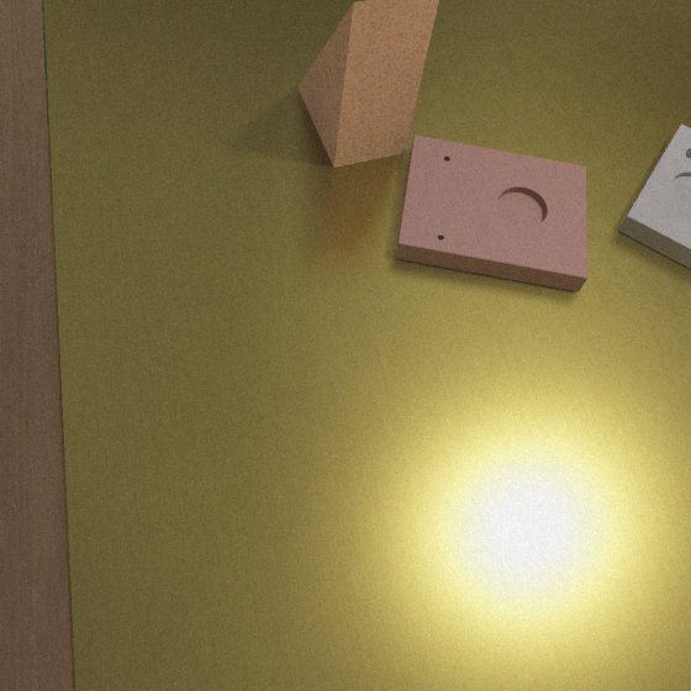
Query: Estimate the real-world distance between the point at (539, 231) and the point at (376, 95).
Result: 6 inches
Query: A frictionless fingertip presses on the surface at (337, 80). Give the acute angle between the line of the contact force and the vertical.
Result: 90 deg
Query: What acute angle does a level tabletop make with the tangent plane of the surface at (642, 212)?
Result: 0 deg
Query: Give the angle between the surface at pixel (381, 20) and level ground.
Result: 90 deg
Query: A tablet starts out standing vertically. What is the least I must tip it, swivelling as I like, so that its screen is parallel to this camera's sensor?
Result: 60 deg
